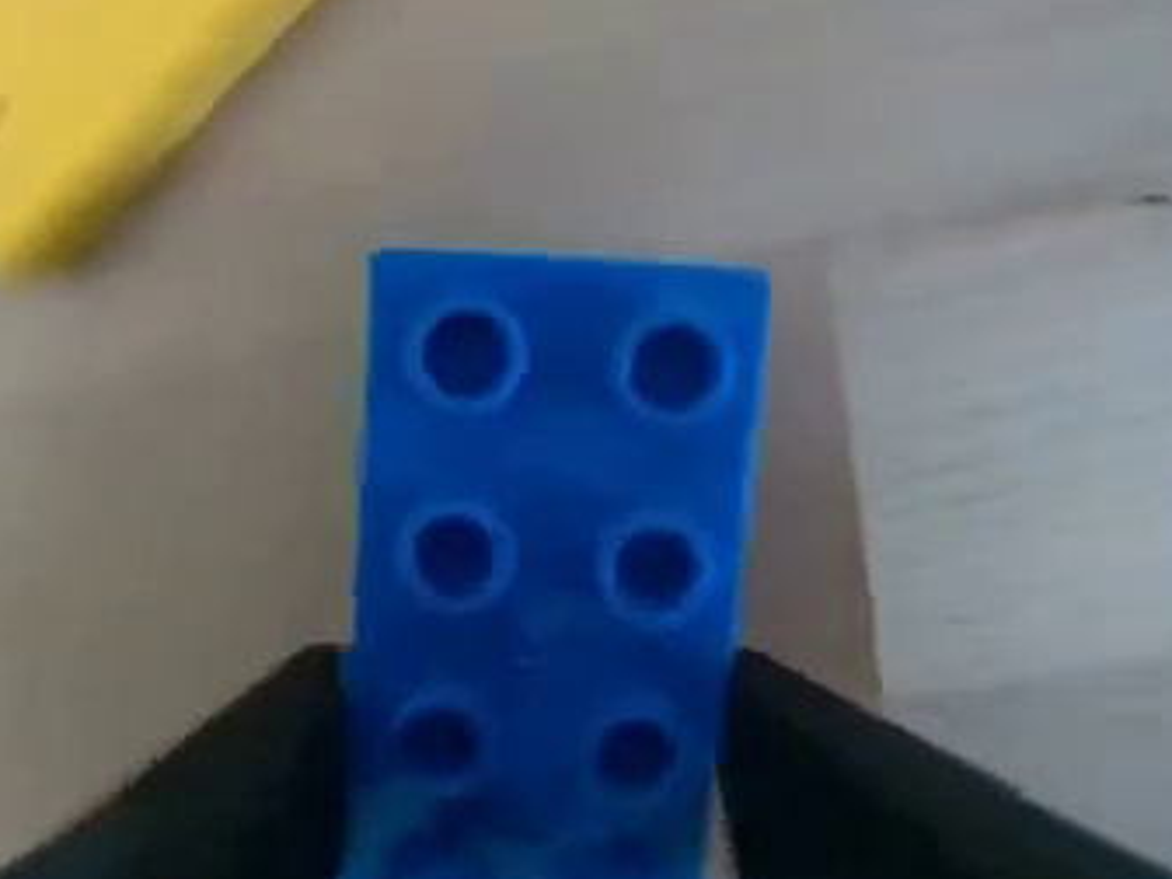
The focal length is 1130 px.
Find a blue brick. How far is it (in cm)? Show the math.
Location: (563, 371)
Edges: (356, 605), (739, 630)
Apparent size = √((739 − 356)² + (630 − 605)²) = 384 px
Actual size ≈ 3.0 cm
Distance from the camera = focal length × actual size / apparent size = 1130 × 3.0 / 384 = 8.8 cm
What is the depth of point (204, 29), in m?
0.090
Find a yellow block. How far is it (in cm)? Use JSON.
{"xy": [22, 15], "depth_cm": 9.2}
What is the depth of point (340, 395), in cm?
10.8
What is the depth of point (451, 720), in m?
0.089
